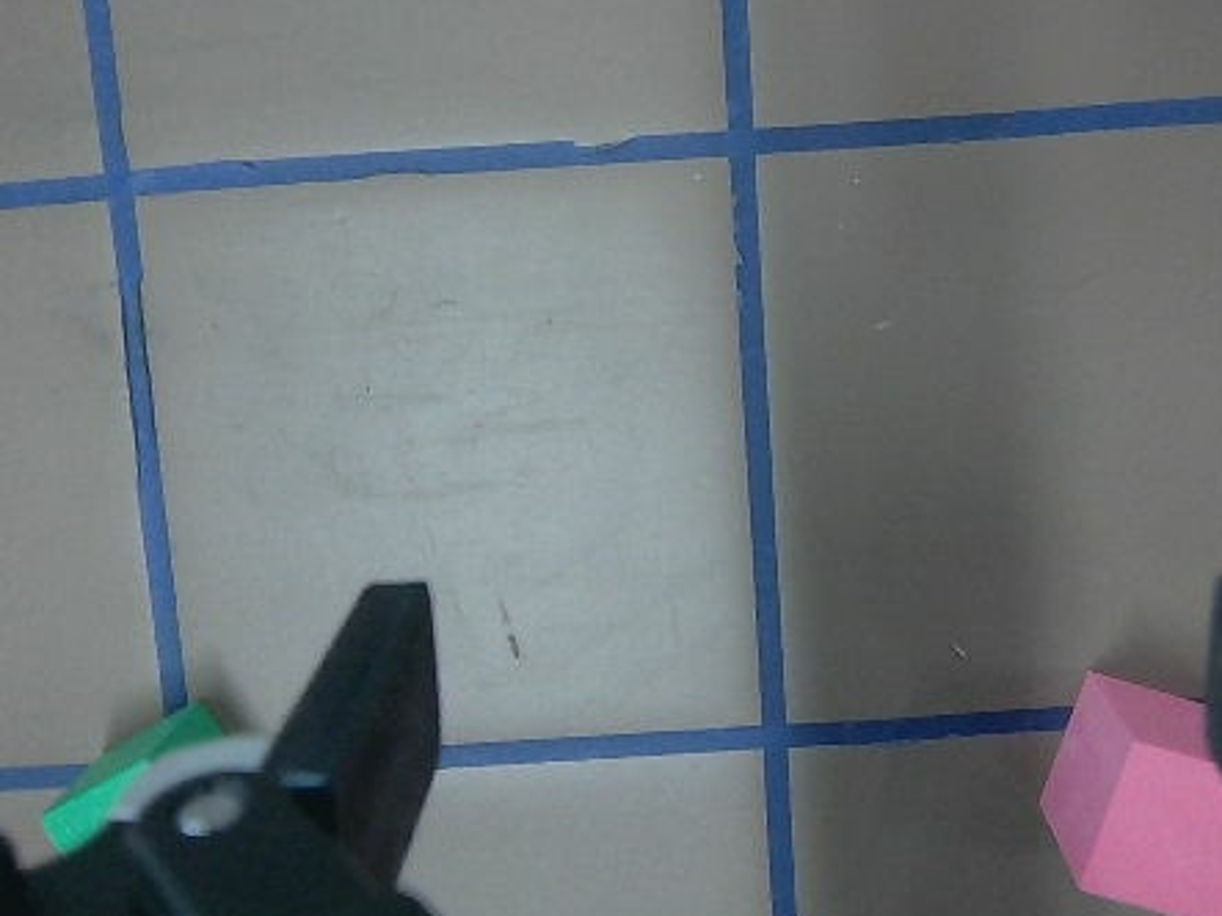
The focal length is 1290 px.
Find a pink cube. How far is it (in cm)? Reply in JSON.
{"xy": [1157, 834], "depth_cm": 45.4}
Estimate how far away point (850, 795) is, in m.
0.52
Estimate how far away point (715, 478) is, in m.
0.51
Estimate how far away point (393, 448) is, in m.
0.50
